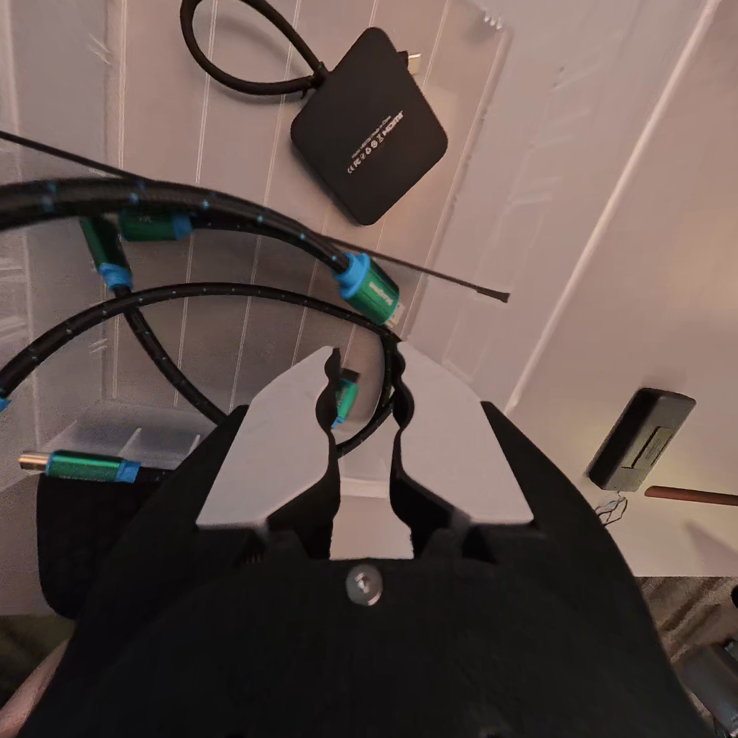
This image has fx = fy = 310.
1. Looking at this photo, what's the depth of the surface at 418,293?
21.2 centimetres
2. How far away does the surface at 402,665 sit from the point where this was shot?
4.2 centimetres
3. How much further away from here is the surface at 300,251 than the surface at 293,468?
11.2 centimetres
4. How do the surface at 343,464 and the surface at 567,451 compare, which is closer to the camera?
The surface at 343,464
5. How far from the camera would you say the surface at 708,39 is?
18.9 centimetres
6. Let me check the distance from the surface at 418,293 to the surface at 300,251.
8.2 centimetres
